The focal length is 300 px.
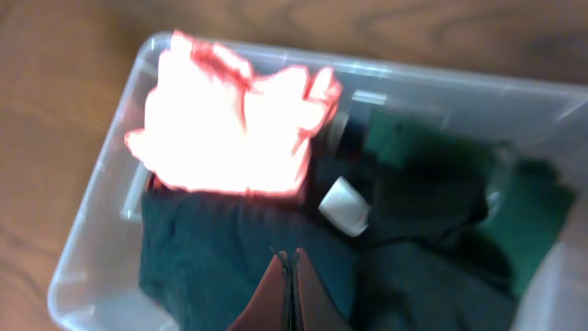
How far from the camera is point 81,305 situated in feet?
0.865

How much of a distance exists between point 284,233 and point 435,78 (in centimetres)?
15.2

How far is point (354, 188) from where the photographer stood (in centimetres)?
20.7

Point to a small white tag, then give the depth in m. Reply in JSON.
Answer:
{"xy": [344, 204], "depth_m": 0.198}

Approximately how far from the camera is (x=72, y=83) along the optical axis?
19.73 inches

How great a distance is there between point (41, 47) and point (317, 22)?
20.31 inches

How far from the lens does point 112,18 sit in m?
0.506

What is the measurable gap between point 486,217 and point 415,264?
2.45 inches

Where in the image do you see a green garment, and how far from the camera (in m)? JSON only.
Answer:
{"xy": [538, 216], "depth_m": 0.196}

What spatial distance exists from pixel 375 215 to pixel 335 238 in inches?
1.18

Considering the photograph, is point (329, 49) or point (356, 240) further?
point (329, 49)

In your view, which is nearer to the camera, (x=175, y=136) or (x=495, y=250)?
(x=495, y=250)

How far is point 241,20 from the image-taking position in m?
0.430

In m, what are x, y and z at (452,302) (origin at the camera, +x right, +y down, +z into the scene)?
(0.100, 0.086, 0.184)

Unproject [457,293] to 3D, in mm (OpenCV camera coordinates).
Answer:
(103, 80, 184)

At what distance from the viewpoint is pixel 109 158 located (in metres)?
0.267

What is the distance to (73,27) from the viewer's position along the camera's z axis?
529 millimetres

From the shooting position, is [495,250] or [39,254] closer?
[495,250]

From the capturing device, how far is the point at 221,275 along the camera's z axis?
0.211 metres

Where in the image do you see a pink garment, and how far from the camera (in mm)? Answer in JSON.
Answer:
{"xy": [233, 119], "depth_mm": 227}
